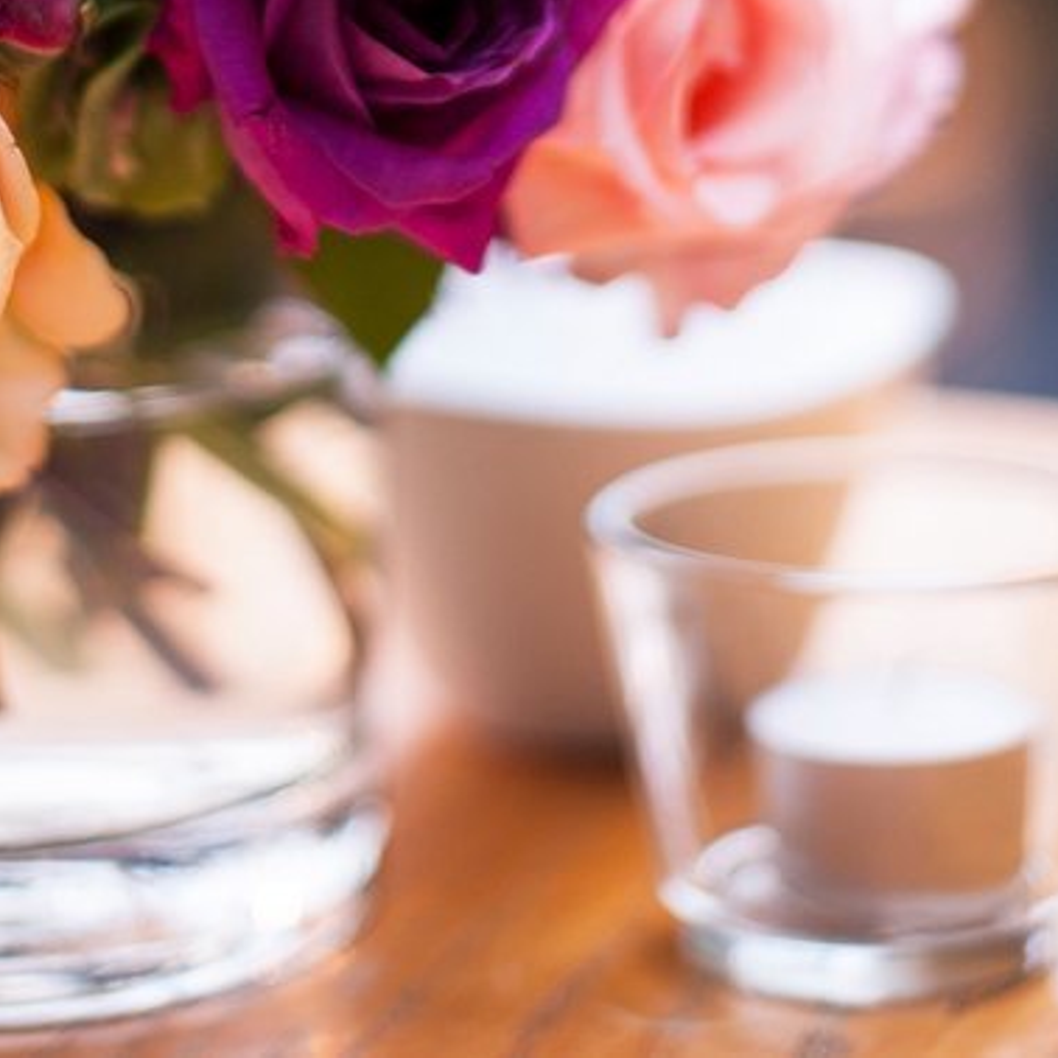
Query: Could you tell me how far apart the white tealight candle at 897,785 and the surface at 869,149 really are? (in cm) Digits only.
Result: 8.8
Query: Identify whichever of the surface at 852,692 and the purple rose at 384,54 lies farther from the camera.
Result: surface at 852,692
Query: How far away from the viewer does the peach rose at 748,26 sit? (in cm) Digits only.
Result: 55.1
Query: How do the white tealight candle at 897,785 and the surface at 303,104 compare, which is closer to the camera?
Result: surface at 303,104
